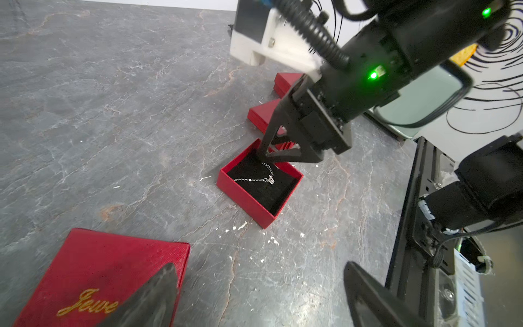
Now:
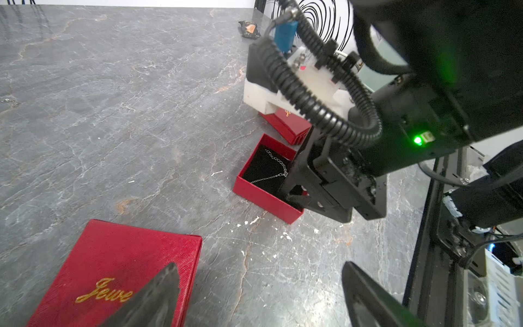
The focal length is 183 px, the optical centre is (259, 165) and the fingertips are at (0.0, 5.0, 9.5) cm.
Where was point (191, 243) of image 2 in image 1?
[179, 251]
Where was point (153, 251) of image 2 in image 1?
[140, 259]
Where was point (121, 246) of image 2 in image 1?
[106, 255]
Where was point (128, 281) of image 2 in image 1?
[114, 291]
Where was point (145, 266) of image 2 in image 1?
[131, 275]
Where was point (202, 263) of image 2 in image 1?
[190, 270]
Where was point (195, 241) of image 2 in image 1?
[183, 248]
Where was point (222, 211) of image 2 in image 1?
[210, 217]
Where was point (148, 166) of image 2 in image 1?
[134, 171]
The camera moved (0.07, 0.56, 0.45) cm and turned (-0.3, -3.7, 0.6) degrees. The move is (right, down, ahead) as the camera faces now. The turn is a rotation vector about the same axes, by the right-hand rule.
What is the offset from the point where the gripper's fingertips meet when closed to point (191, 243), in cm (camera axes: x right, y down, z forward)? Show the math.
In image 1: (179, 251)
Lens distortion: small
With the camera's turn undone = (179, 251) rotated by (0.3, 3.7, -0.6) degrees = (194, 248)
Parallax in y = 248 - 243 = 5 px, too small to triangulate
Estimated depth ≈ 14.9 cm
Right of the camera ≈ -5.6 cm
Down from the camera ≈ 6.0 cm
Offset = (right, down, depth) - fingertips = (-5.6, 6.0, 14.9) - (0.0, 5.0, 9.5) = (-5.6, 1.0, 5.4) cm
Between the fingers? no
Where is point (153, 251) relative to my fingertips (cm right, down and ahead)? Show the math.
In image 1: (140, 259)
Lens distortion: small
With the camera's turn undone = (140, 259) rotated by (0.3, 3.7, -0.6) degrees = (157, 255)
Parallax in x = 157 - 153 = 4 px, too small to triangulate
Estimated depth ≈ 13.9 cm
Right of the camera ≈ -8.1 cm
Down from the camera ≈ 6.1 cm
Offset = (right, down, depth) - fingertips = (-8.1, 6.1, 13.9) - (0.0, 5.0, 9.5) = (-8.1, 1.1, 4.4) cm
Between the fingers? no
